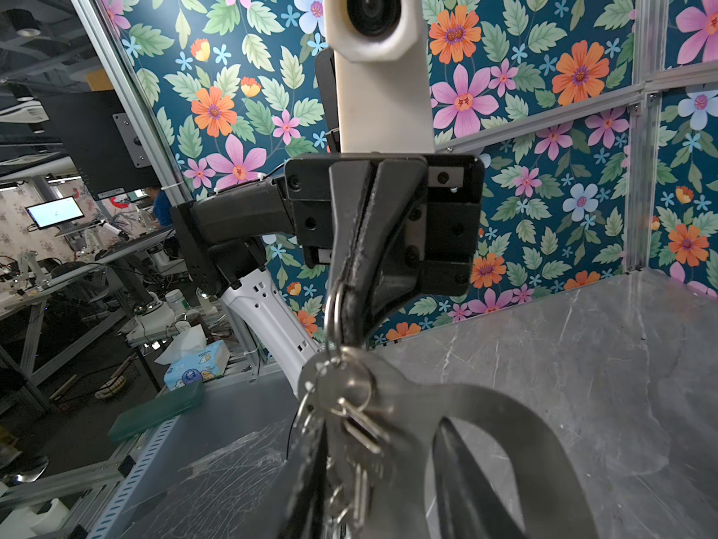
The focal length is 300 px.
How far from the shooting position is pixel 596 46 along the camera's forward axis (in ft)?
1.917

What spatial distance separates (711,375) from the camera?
43.8cm

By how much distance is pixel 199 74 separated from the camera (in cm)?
61.1

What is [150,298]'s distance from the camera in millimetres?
1212

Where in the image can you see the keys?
[347,386]

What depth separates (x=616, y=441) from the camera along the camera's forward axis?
41.0cm

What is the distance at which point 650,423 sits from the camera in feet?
1.354

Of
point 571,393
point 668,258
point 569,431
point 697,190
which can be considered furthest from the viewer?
point 668,258

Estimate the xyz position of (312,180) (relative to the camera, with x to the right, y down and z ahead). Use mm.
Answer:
(-23, -43, 156)

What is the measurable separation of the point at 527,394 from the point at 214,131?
2.547 ft

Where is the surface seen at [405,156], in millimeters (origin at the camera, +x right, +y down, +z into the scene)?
(24, -53, 147)

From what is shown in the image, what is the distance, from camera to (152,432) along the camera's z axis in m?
0.740

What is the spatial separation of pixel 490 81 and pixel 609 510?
2.287 feet

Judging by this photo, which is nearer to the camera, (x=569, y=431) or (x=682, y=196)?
(x=569, y=431)

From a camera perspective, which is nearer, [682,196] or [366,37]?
[366,37]

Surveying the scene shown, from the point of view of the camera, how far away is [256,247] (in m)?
0.466

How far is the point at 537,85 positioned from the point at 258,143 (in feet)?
1.999

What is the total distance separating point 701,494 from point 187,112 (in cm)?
97.8
